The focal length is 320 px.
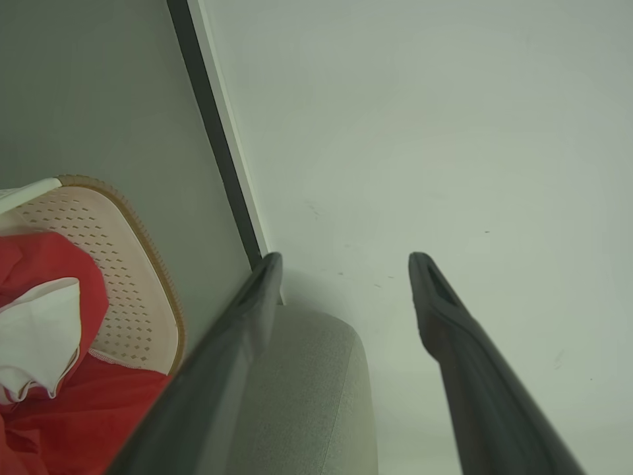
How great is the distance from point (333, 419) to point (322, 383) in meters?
0.073

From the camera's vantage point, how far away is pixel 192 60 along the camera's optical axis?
2.042 ft

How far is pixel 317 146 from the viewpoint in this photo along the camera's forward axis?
64.4 cm

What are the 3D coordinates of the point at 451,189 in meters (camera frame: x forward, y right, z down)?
(0.622, 0.271, -0.096)

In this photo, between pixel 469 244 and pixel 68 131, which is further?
pixel 469 244

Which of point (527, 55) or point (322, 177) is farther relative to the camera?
point (322, 177)

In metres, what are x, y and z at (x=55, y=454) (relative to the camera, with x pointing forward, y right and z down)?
(0.342, -0.283, 0.235)

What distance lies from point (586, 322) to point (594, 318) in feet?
0.060

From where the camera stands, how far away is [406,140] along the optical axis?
0.597m

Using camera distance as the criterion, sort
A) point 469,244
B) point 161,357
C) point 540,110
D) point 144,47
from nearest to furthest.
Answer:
1. point 161,357
2. point 540,110
3. point 144,47
4. point 469,244

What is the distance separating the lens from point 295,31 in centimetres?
55.2

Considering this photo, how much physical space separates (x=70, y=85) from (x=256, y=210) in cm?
38.4

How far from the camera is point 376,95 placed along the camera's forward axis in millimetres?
571

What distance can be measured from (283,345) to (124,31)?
65.7cm

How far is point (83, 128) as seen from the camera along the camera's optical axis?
0.487m

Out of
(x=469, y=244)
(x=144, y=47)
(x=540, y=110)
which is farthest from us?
(x=469, y=244)

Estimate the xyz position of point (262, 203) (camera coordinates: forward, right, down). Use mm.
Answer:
(741, -117, -76)

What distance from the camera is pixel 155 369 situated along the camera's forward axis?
1.497ft

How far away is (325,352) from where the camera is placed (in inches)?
28.60

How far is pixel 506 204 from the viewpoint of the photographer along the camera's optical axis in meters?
0.608

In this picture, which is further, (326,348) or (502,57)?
(326,348)

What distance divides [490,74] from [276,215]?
0.496m

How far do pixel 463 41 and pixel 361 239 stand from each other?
0.412m
